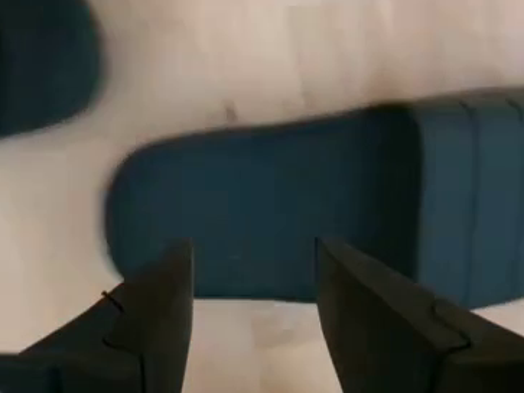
Is the black slide at column 482, row 185 closer to the image's right edge than to its left edge?
yes
If I draw an arrow from the black slide at column 482, row 185 to the gripper, does it point right or left?
left
